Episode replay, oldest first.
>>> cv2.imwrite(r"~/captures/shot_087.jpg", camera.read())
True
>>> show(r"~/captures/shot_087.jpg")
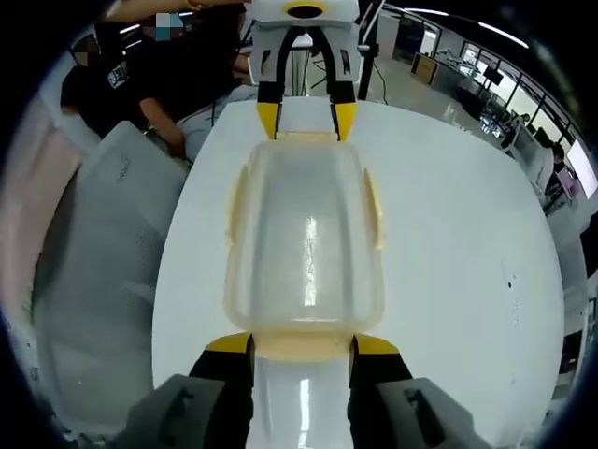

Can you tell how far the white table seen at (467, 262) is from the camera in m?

Its depth is about 0.225 metres.

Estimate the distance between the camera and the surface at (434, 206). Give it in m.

The depth is 0.265 metres.

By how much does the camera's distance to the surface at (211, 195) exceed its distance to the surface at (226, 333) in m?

Something like 0.080 metres.

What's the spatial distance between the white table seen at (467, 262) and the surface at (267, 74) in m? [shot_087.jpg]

~0.358 metres

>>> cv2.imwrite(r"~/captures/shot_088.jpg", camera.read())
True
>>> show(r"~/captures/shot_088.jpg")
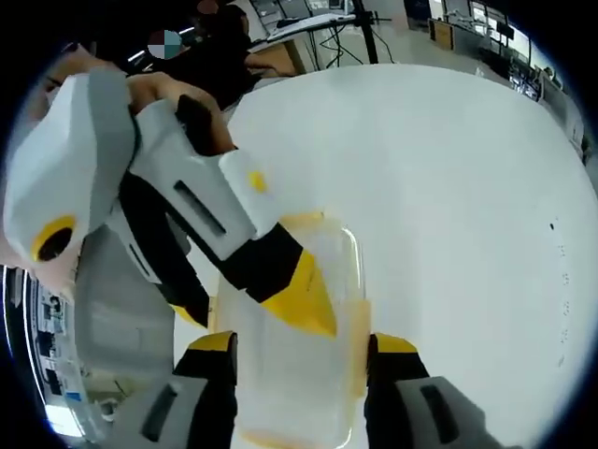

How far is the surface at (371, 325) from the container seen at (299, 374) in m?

It comes to 0.086 metres.

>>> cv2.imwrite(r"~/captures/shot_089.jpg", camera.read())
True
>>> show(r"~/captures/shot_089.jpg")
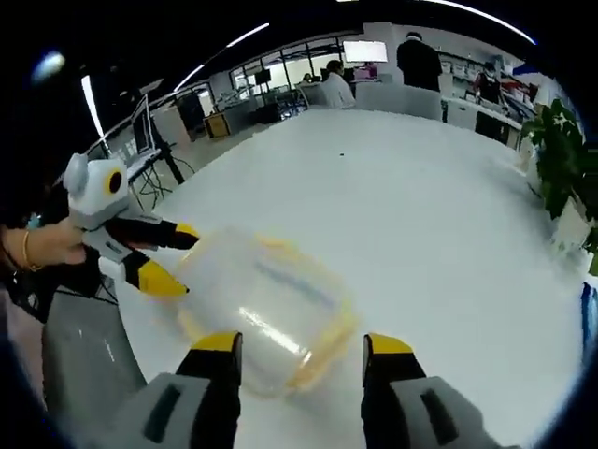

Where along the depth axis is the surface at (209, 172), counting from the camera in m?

About 0.582 metres from the camera.

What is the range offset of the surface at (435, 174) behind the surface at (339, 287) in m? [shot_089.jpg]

Looks like 0.111 metres.

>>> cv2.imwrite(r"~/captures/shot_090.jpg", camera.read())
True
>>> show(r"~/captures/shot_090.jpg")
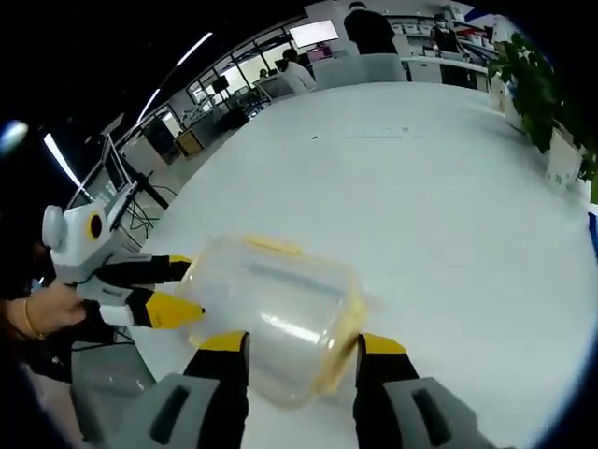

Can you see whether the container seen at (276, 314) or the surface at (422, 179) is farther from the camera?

That would be the surface at (422, 179).

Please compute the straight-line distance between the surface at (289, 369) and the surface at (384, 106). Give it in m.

It's about 0.631 metres.

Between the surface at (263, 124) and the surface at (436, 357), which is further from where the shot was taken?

The surface at (263, 124).

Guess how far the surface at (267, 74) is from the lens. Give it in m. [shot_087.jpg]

Depth: 0.132 metres.

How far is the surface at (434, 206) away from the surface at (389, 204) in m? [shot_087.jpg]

0.089 metres or so.

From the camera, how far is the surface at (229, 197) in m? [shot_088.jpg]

I'd estimate 0.056 metres.

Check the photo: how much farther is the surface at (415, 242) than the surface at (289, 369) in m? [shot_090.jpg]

The surface at (415, 242) sits 0.045 metres further back.

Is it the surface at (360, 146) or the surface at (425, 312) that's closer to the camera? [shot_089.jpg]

The surface at (425, 312) is nearer.

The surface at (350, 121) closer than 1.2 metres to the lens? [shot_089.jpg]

yes

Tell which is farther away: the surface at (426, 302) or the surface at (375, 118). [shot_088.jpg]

the surface at (375, 118)

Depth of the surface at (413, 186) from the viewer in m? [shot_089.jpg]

About 0.311 metres.

